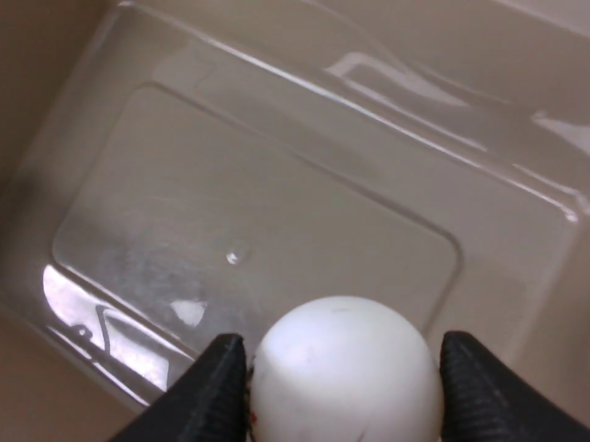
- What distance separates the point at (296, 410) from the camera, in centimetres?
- 10.0 cm
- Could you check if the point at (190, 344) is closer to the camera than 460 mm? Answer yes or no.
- yes
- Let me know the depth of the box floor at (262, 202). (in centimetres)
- 24.6 cm
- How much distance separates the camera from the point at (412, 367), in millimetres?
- 103 mm
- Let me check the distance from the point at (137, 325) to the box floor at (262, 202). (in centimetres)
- 7.8 cm
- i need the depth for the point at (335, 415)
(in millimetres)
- 98 mm
